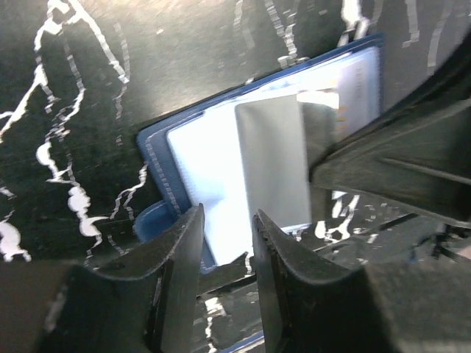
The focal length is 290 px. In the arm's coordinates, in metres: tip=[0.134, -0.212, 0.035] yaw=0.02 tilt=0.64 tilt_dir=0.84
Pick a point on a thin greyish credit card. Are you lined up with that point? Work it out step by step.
Thin greyish credit card: pixel (271, 158)
Spot straight below the gripper: (213, 200)
Offset right in the image: about 0.034 m
Offset up in the image: about 0.022 m
Image right, in the arm's axes = (cos(yaw), sin(yaw)) = (cos(0.02), sin(0.02)) = (1.000, 0.020)
Image up, in the arm's axes = (-sin(yaw), cos(yaw)) = (-0.020, 1.000)
Move = offset right * image right + offset up * image up = 0.034 * (1.000, 0.020) + 0.022 * (-0.020, 1.000) = (0.034, 0.023) m
Goal = tip + move = (0.134, -0.212) + (0.034, 0.023) = (0.168, -0.189) m
Length of the move = sqrt(0.034^2 + 0.023^2) = 0.041 m
Lined up (within 0.02 m)? 0.041 >= 0.02, so no
